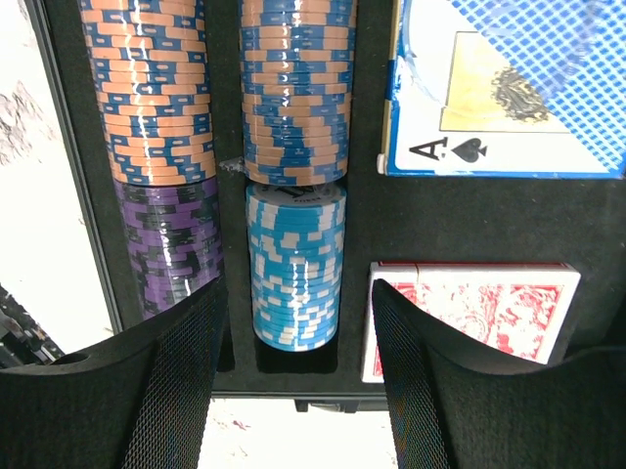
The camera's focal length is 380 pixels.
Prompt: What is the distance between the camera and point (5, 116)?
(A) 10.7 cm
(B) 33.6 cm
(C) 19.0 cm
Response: (C) 19.0 cm

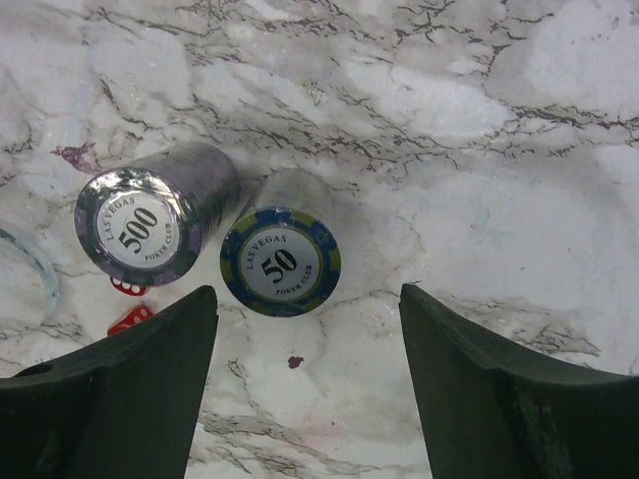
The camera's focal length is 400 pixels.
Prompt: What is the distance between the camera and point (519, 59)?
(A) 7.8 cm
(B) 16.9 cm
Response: (B) 16.9 cm

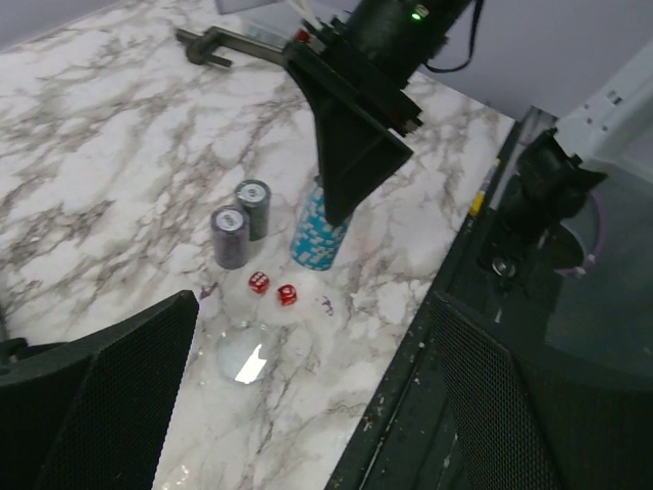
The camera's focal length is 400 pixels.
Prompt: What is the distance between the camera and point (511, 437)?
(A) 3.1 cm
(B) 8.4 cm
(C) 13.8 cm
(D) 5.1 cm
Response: (B) 8.4 cm

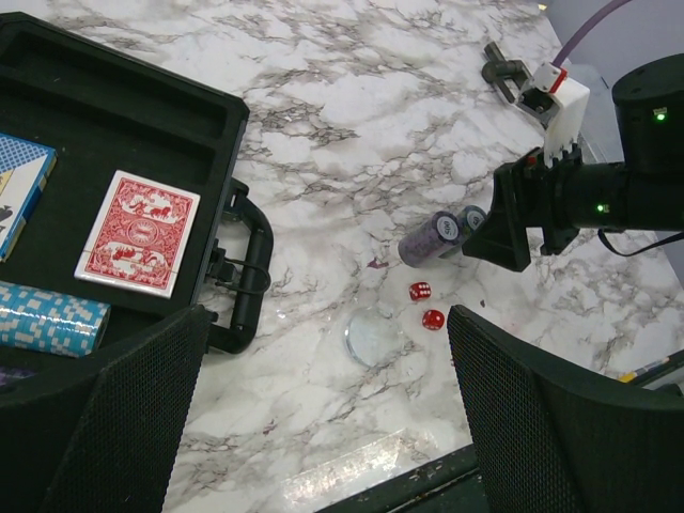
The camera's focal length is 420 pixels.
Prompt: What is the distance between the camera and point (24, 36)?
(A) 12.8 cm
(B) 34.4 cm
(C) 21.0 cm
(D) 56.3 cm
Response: (B) 34.4 cm

